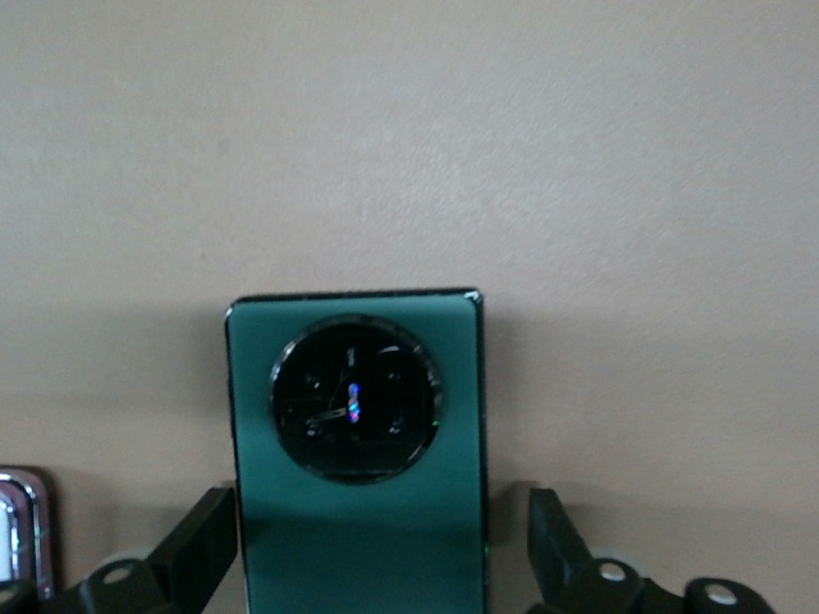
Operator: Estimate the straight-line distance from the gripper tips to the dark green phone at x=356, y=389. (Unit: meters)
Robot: 0.052m
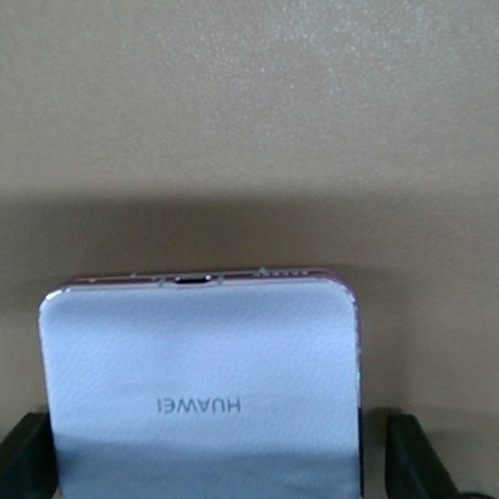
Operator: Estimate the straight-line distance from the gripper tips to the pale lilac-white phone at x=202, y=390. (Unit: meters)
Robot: 0.043m
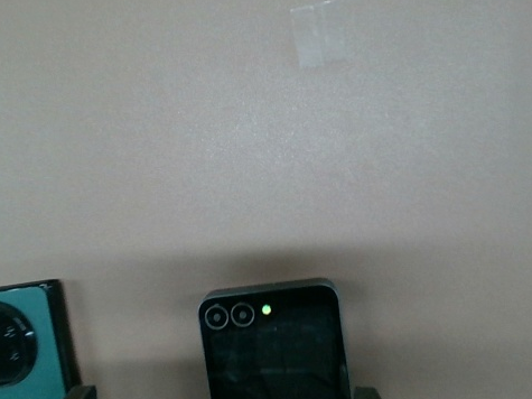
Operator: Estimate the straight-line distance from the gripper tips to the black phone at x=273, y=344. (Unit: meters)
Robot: 0.056m
